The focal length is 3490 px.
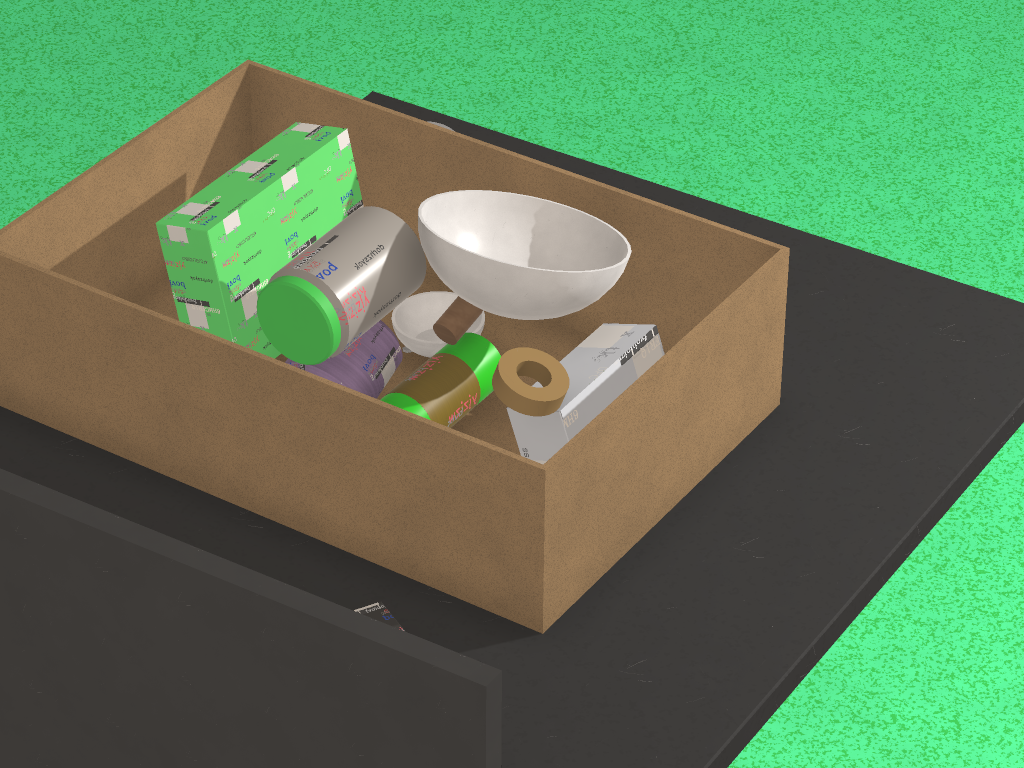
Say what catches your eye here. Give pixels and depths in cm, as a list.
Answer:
- bowl (522, 243): 318.6 cm

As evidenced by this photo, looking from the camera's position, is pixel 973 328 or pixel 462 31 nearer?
pixel 973 328

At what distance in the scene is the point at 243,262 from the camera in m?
3.164

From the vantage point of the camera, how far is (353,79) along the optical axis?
5.029 metres

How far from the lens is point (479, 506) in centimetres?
288.9

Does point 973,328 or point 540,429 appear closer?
point 540,429

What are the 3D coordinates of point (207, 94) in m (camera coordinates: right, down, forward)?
(-0.289, -0.275, 3.316)

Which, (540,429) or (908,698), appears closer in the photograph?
(540,429)

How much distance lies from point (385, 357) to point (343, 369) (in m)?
0.048

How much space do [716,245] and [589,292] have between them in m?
0.152

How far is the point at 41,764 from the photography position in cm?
266.0

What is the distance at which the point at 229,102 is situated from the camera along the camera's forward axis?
10.999 ft

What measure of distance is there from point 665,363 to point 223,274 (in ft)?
1.446

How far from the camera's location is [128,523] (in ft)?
8.162

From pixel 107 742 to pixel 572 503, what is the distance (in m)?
0.484

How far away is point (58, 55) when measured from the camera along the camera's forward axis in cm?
508.0

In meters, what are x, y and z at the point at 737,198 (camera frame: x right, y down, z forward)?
(0.308, -0.254, 4.773)

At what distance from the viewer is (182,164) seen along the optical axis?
331.8 cm
